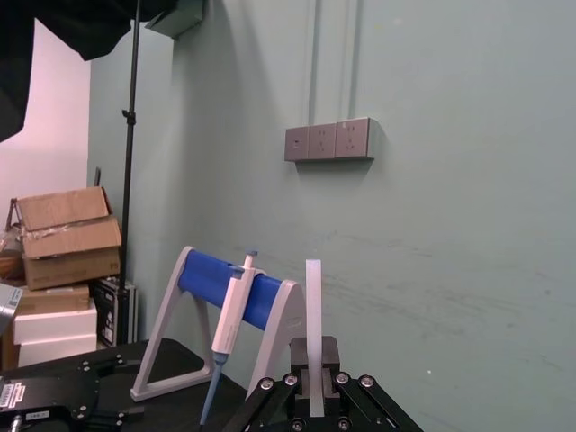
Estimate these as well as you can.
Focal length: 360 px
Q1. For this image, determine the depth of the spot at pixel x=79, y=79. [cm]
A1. 225.4

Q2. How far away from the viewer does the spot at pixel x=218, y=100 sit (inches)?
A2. 48.3

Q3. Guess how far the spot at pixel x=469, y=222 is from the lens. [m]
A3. 0.645

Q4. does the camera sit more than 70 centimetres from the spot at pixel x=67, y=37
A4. yes

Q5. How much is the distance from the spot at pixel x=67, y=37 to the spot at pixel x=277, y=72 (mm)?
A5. 638

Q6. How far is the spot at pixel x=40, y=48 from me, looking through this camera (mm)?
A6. 2107

